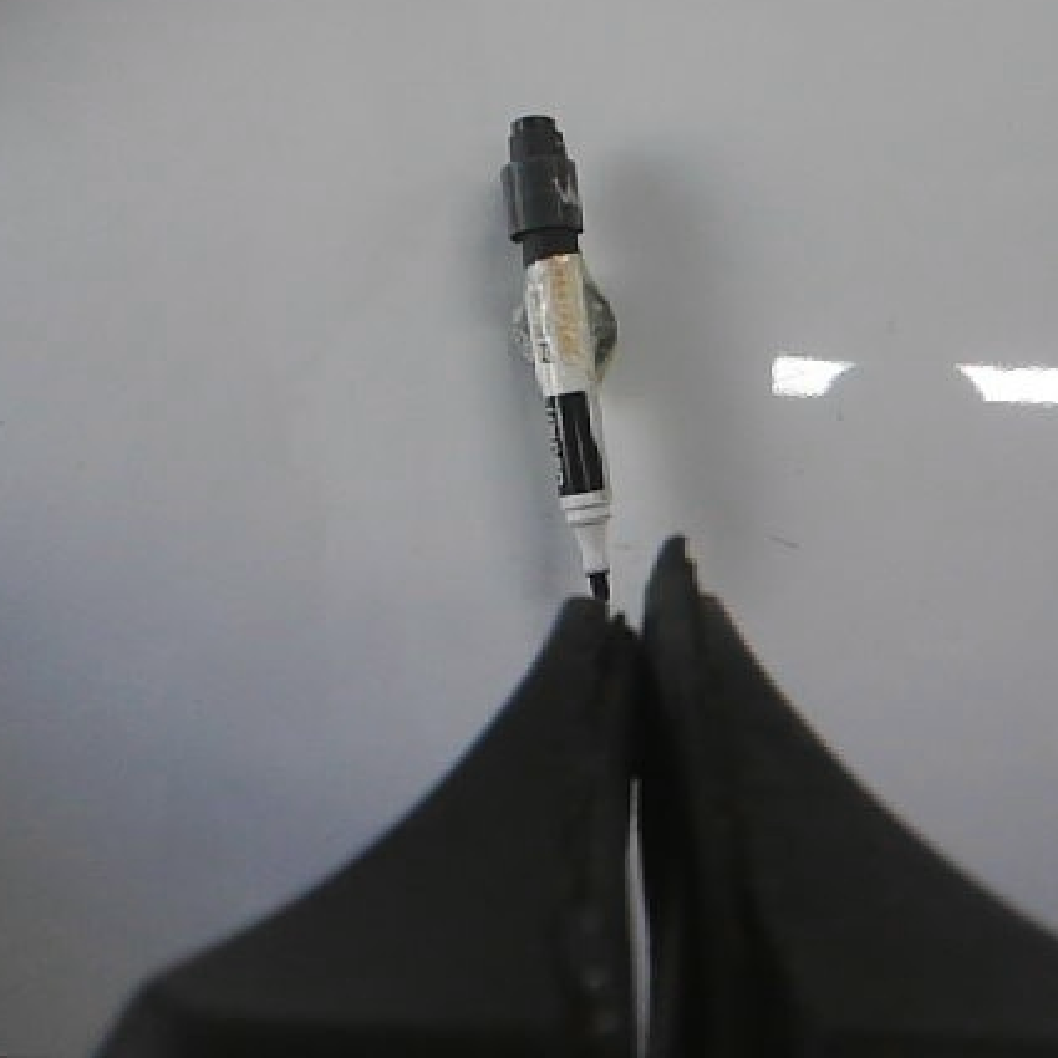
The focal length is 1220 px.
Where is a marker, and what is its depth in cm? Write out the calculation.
Position in the image: (541, 175)
Opposite edges: (534, 362), (595, 353)
Size in the image = sqrt((595 - 534)**2 + (362 - 353)**2) = 62 px
Real size ~ 1.7 cm
Depth = focal length * real size / size in the image = 1220 * 1.7 / 62 = 33.5 cm
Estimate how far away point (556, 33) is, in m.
0.37
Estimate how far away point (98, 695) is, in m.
0.36
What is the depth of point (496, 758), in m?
0.09
